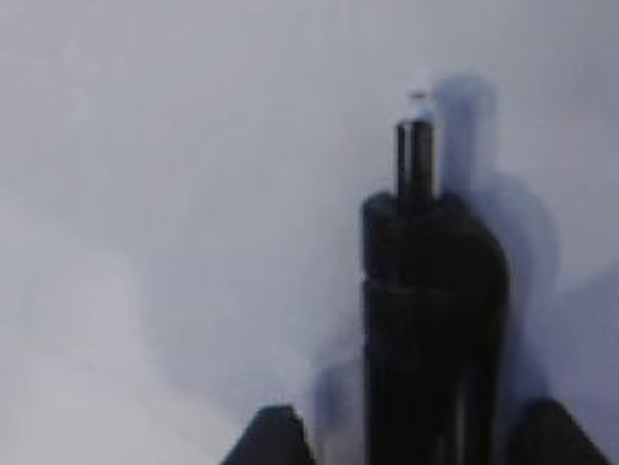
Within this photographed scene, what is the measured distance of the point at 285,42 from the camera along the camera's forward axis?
11.1cm

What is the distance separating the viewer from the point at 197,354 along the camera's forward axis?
0.418ft

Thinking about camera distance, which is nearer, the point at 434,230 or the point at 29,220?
the point at 434,230

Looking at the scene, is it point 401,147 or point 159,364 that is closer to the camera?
point 401,147

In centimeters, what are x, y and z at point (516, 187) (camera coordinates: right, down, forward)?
(2.3, -0.5, 10.9)

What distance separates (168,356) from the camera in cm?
12.9

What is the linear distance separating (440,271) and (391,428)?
0.020 metres

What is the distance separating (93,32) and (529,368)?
63mm

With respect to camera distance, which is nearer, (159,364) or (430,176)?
(430,176)

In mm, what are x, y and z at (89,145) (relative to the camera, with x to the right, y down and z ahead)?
(-25, -10, 121)

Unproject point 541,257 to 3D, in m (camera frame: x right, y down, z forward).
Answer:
(0.026, 0.003, 0.111)

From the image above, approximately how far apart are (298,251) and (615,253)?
36 millimetres

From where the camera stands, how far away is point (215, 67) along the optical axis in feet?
0.373

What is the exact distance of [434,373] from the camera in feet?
0.359

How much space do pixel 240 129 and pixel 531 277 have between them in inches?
1.45

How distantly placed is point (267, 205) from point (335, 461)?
1.35 inches

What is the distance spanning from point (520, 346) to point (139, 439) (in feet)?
0.170

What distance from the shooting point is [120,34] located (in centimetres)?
11.5

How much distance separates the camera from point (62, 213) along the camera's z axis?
0.412 feet

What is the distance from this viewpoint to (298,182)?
11.6 centimetres

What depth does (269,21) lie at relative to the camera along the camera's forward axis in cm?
11.0
